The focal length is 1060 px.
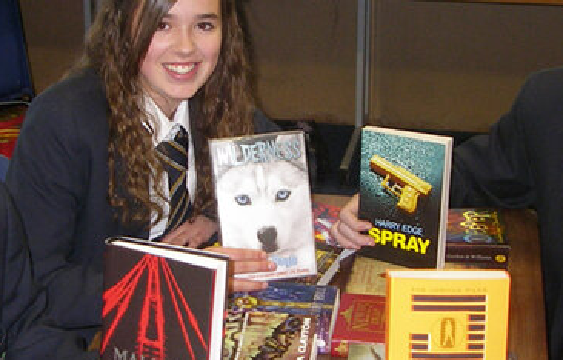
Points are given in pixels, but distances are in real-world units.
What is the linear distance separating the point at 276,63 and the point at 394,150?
3.04 meters

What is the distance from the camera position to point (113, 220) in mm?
1998

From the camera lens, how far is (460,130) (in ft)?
15.3

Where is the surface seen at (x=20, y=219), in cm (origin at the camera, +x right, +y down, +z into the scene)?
(-43, 7, 175)

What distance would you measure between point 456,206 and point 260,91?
2.73 m

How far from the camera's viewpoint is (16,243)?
171 cm

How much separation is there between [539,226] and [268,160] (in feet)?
2.25

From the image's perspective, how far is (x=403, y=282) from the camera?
1.29 m

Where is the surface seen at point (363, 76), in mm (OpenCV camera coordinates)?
(335, -424, 4324)

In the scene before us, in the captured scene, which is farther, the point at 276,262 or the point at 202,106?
the point at 202,106

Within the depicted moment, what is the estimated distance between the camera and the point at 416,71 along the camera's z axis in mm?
4611

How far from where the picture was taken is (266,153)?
1.71 meters

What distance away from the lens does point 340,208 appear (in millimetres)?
2078

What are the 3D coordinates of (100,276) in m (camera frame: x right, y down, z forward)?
(-0.32, 0.17, 1.85)

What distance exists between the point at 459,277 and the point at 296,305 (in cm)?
43

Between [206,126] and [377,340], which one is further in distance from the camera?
[206,126]

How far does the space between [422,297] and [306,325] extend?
36 cm

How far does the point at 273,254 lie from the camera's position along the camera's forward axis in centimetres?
174

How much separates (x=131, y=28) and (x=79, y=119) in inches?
7.6

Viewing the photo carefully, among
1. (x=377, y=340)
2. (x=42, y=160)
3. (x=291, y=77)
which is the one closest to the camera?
(x=377, y=340)

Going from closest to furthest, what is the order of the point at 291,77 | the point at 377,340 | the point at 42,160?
the point at 377,340 → the point at 42,160 → the point at 291,77

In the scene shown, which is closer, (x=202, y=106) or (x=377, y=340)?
(x=377, y=340)

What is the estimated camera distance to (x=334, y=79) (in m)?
4.69
